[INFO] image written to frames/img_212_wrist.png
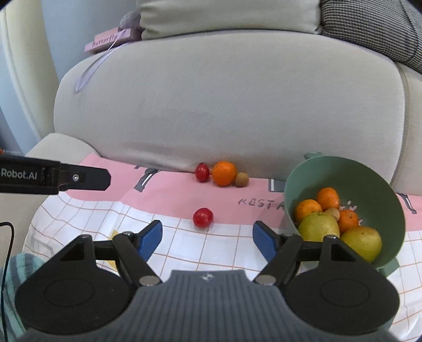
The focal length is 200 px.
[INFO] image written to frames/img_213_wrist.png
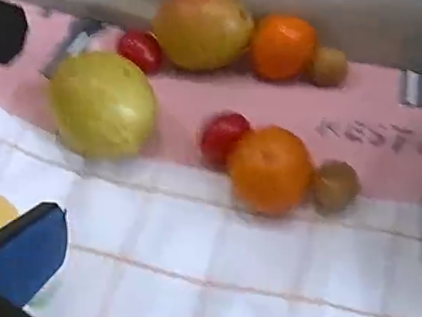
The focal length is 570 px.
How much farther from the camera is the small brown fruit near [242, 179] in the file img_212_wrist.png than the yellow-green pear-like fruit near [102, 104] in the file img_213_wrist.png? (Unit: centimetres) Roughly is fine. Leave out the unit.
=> 7
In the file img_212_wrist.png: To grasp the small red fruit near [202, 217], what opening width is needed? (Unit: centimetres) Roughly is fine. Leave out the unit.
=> 3
